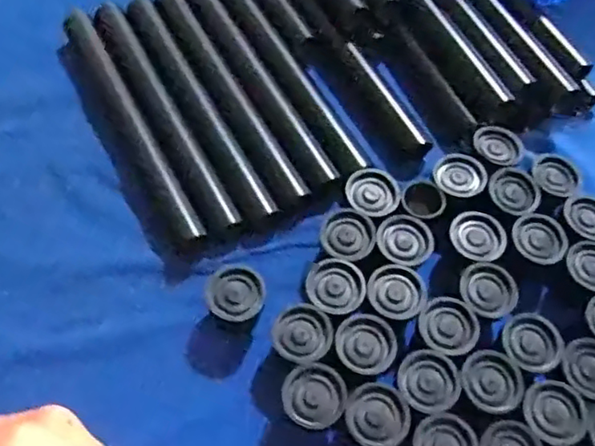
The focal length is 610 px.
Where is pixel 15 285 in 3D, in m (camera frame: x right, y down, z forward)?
(-0.180, 0.040, 0.389)

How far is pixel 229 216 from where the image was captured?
15.61 inches

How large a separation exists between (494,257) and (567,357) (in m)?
0.072

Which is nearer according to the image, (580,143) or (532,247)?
(532,247)

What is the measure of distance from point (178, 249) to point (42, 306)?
92 millimetres

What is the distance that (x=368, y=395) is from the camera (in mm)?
341

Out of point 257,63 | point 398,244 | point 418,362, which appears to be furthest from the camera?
point 257,63

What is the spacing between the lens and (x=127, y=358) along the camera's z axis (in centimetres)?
37.2

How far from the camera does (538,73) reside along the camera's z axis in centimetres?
43.8

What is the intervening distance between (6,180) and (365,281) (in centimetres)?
25.6

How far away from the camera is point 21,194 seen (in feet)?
1.369

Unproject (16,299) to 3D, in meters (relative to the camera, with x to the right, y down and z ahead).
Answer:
(-0.178, 0.049, 0.386)

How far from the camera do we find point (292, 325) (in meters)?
0.359

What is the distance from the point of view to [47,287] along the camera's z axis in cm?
39.0

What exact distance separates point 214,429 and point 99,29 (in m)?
0.312

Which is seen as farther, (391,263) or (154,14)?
(154,14)

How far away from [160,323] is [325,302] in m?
0.104

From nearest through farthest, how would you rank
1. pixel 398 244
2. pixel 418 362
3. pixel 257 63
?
pixel 418 362, pixel 398 244, pixel 257 63

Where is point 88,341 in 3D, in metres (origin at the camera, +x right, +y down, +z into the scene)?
(-0.129, 0.073, 0.376)

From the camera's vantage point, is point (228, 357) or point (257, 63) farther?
point (257, 63)

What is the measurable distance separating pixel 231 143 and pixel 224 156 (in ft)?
0.043

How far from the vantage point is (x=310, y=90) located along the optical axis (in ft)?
1.507

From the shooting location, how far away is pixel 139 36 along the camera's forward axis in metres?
0.473
